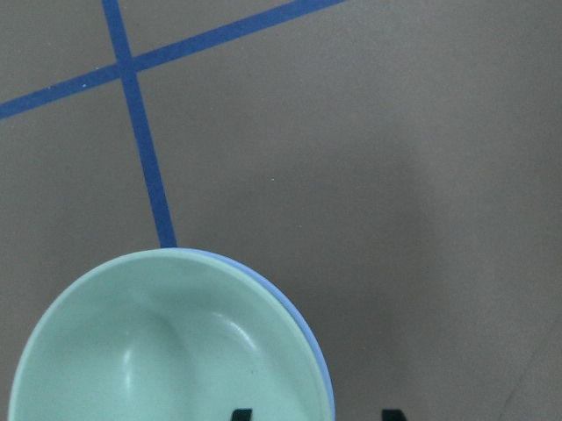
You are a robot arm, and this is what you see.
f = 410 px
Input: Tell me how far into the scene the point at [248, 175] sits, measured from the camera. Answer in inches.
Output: It's about 9.0in away.
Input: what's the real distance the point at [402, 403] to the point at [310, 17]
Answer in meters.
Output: About 0.216m apart.
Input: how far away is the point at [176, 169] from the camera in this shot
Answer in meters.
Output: The point at [176, 169] sits about 0.235m away.
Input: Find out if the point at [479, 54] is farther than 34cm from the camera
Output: Nope
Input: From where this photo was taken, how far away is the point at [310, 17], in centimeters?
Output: Close to 22.9cm.
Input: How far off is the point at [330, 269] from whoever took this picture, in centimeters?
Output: About 21.9cm from the camera.
